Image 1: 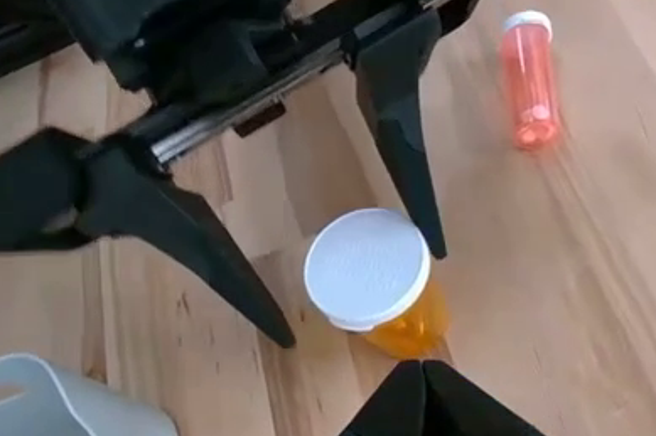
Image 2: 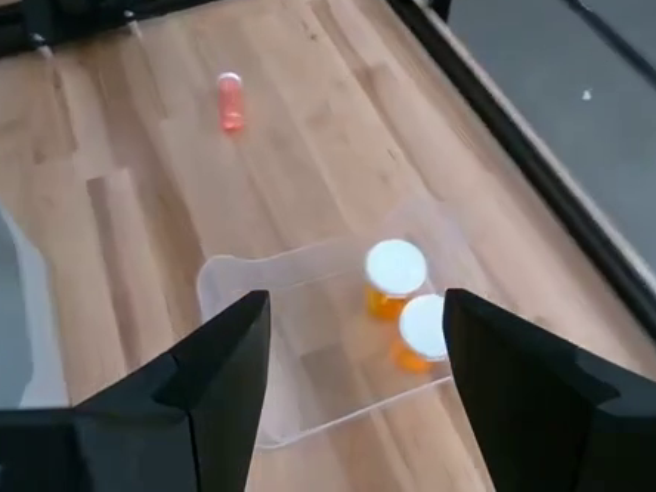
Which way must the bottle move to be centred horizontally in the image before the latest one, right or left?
Left
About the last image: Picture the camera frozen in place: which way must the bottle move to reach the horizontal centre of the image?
Right
